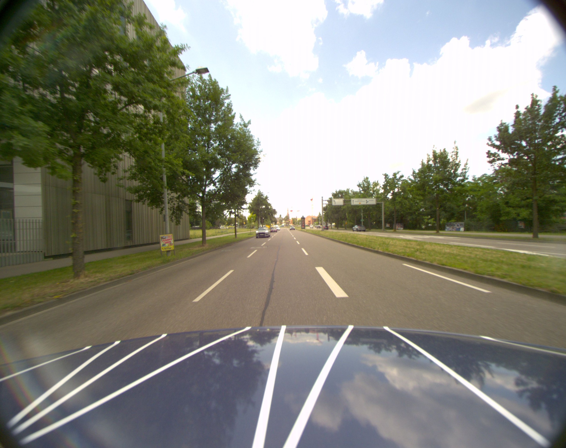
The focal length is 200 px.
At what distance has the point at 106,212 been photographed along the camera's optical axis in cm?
1463

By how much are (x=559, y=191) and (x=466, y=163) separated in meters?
12.5

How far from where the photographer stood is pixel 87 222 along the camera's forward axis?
517 inches

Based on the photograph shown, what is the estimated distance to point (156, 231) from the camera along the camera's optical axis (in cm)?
2015

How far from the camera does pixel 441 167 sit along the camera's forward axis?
79.9 ft

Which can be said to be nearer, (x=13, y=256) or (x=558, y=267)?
(x=558, y=267)

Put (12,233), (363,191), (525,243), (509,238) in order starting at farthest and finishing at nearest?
(363,191) → (509,238) → (525,243) → (12,233)

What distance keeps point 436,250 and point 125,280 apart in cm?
1168

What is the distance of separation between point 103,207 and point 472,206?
4950 cm

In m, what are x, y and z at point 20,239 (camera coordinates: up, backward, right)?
(-0.67, -9.85, -13.08)

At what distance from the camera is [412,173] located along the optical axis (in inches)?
1075

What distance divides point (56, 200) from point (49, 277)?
6.47 m

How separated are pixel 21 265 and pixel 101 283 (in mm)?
8653

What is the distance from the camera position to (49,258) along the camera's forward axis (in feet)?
36.4

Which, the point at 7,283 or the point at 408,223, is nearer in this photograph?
the point at 7,283

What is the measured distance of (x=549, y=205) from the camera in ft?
76.8

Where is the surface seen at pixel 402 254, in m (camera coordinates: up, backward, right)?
(-1.12, -8.00, 4.76)

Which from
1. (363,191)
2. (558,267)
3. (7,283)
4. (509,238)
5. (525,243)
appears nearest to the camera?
(558,267)

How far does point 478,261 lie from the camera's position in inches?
247

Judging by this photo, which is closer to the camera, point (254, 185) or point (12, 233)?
point (12, 233)

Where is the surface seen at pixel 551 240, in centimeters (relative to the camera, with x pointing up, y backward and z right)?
(-96, -1359, 1828)

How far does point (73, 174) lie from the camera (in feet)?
20.1

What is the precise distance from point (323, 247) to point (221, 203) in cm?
1255
